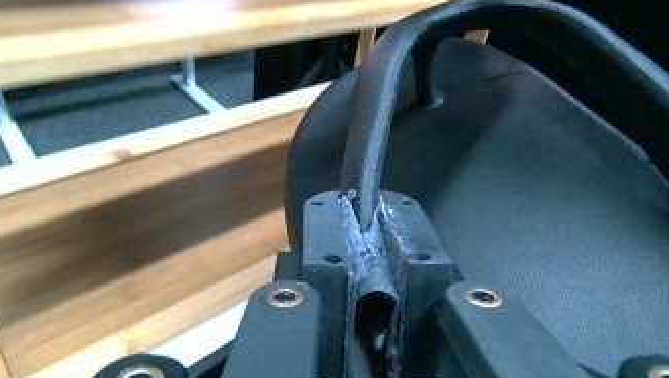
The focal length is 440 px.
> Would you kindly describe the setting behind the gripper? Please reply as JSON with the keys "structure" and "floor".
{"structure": "light wooden boards, like a rack or shelf", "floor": "dark grey"}
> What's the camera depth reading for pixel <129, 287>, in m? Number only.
0.302
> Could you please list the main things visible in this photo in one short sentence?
A dark gripper, a black item with a rounded body and a curved strap, and light wooden boards are in view.
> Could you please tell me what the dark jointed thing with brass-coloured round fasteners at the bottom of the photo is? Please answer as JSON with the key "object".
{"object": "gripper"}
